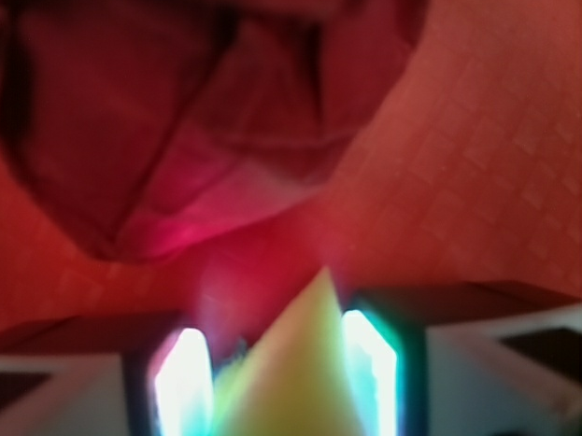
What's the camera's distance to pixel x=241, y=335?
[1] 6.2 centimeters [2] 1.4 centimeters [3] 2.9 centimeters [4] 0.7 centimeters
1
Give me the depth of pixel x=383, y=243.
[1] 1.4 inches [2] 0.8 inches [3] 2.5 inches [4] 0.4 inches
3
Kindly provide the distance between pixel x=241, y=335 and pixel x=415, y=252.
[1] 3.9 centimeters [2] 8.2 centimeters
1
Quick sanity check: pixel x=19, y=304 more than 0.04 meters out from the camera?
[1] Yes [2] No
1
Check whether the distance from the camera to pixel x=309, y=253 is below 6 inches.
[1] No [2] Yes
2
